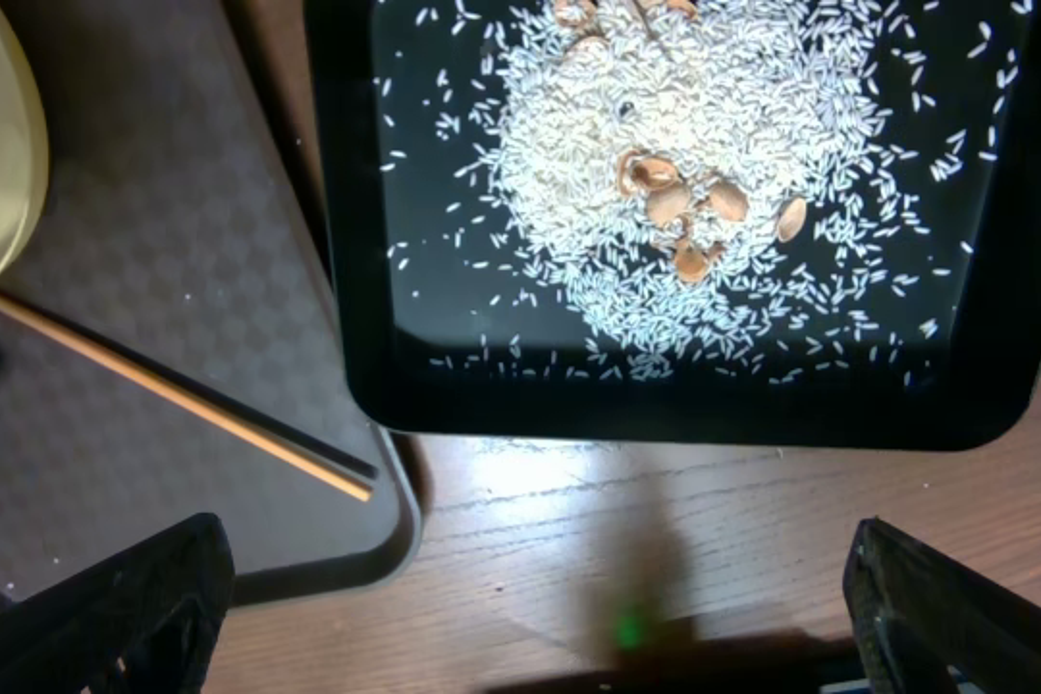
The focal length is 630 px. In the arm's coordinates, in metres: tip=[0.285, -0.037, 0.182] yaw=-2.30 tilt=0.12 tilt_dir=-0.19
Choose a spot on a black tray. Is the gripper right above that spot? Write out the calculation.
Black tray: pixel (1013, 209)
Going straight down, the gripper lands at: (560, 284)
Offset right in the image ~ 0.178 m
Offset up in the image ~ 0.037 m
Image right, in the arm's axes = (cos(yaw), sin(yaw)) = (cos(-2.30), sin(-2.30)) = (-0.666, -0.746)
Image up, in the arm's axes = (-sin(yaw), cos(yaw)) = (0.746, -0.666)
Move = offset right * image right + offset up * image up = 0.178 * (-0.666, -0.746) + 0.037 * (0.746, -0.666) = (-0.091, -0.157) m
Target = tip + move = (0.285, -0.037) + (-0.091, -0.157) = (0.194, -0.194) m
Distance to move = sqrt((-0.091)**2 + (-0.157)**2) = 0.181 m
Lined up (within 0.02 m)? 0.181 >= 0.02, so no
